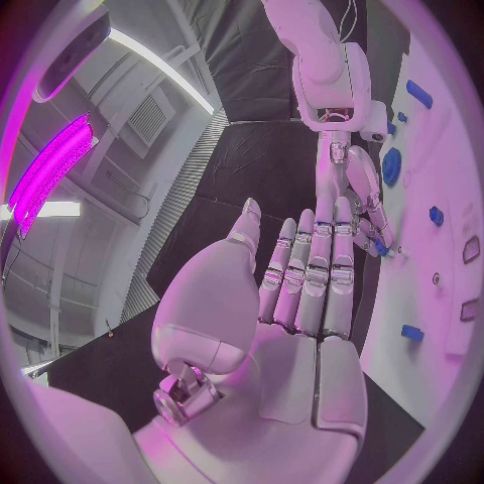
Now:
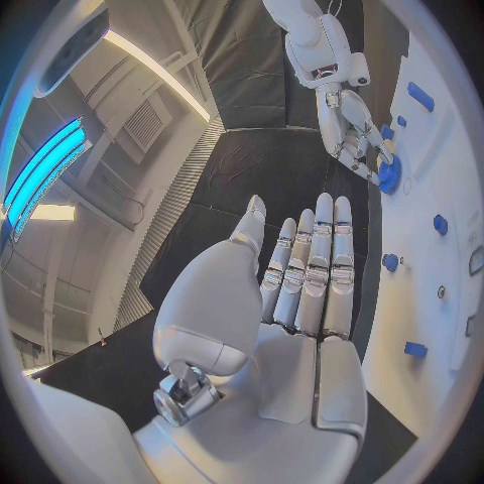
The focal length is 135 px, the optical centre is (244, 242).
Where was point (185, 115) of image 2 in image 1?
[188, 109]
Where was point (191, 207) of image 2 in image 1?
[196, 200]
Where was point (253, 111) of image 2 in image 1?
[257, 104]
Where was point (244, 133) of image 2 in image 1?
[248, 126]
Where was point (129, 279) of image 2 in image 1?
[135, 272]
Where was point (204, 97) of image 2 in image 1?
[207, 90]
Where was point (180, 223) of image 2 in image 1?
[186, 216]
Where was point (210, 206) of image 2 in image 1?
[215, 199]
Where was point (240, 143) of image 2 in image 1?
[244, 136]
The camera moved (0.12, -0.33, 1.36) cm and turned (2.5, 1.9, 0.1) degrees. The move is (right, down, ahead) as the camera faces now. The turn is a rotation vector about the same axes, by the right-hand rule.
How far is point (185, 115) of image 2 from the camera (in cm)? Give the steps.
Match in image 1: (188, 109)
Lens distortion: too large to triangulate
Depth ≈ 196.5 cm
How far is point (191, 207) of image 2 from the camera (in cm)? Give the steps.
Match in image 1: (196, 200)
Lens distortion: too large to triangulate
Depth ≈ 108.2 cm
